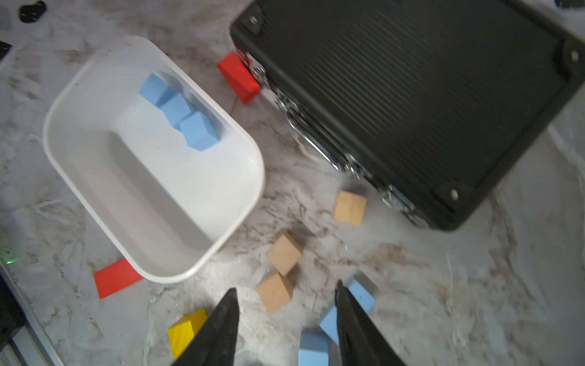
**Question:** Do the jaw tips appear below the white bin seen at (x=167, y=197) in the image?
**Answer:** yes

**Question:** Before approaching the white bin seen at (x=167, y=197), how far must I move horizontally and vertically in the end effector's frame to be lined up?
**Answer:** 15.9cm to the left, 4.9cm down

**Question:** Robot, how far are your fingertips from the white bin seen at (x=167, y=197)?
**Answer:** 23.6cm

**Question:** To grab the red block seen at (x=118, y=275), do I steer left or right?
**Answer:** left

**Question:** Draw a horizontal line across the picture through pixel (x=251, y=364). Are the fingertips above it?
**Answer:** yes

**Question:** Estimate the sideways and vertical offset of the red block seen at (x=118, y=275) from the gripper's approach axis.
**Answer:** 19.7cm to the left, 10.8cm down

